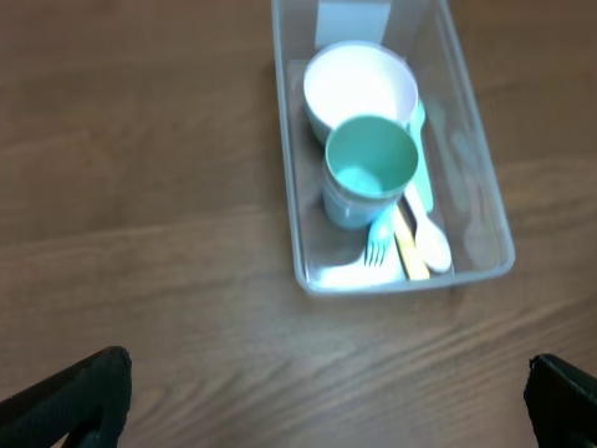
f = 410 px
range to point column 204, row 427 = 37 centimetres
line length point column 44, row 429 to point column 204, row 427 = 33 centimetres
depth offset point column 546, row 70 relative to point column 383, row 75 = 9 centimetres
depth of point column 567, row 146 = 48 centimetres
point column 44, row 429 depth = 7 centimetres
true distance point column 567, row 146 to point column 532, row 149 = 5 centimetres
